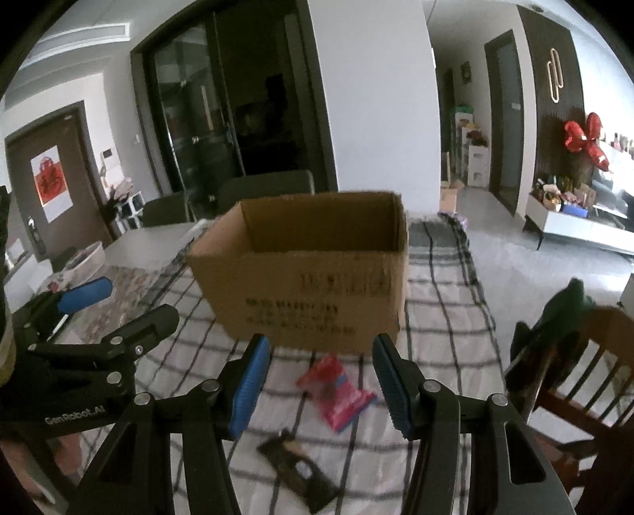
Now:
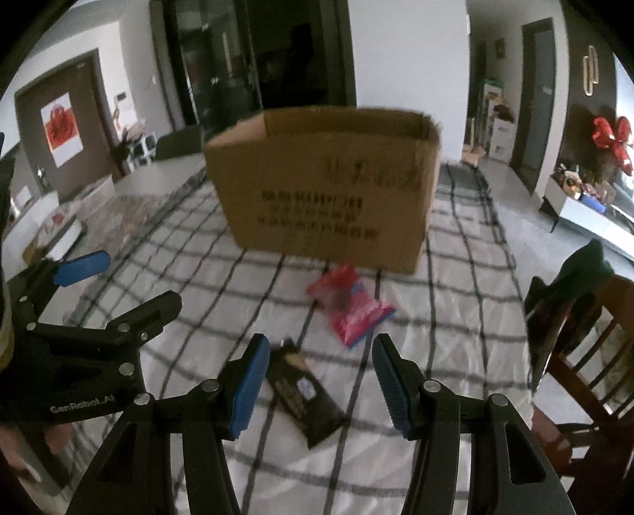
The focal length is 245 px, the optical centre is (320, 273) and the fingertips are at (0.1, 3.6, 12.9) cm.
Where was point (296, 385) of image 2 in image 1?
[295, 468]
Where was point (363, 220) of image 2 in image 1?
[341, 320]
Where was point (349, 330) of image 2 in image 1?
[336, 418]
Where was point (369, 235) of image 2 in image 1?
[348, 331]
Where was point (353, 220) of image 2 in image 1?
[332, 321]
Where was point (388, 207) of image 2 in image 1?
[362, 310]
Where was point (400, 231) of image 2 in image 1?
[376, 326]
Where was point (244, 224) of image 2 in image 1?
[233, 322]
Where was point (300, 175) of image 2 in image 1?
[278, 287]
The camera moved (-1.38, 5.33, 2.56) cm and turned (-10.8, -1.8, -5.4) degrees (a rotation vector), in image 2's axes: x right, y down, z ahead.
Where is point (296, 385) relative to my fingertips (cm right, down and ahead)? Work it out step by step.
Match in image 1: (295, 468)
Lens distortion: too large to triangulate
Depth ≈ 18.1 cm
Right of the camera ≈ -2.0 cm
Down from the camera ≈ 9.0 cm
Offset = (right, down, depth) − fingertips = (-2.0, 9.0, 18.1) − (0.1, 3.6, 12.9) = (-2.1, 5.4, 5.2) cm
Between the fingers? no
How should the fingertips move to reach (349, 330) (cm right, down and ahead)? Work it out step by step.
Match in image 1: (336, 418)
Lens distortion: too large to triangulate
Depth ≈ 20.8 cm
Right of the camera ≈ 2.5 cm
Down from the camera ≈ 5.0 cm
Offset = (right, down, depth) − fingertips = (2.5, 5.0, 20.8) − (0.1, 3.6, 12.9) = (2.4, 1.4, 7.9) cm
Between the fingers? no
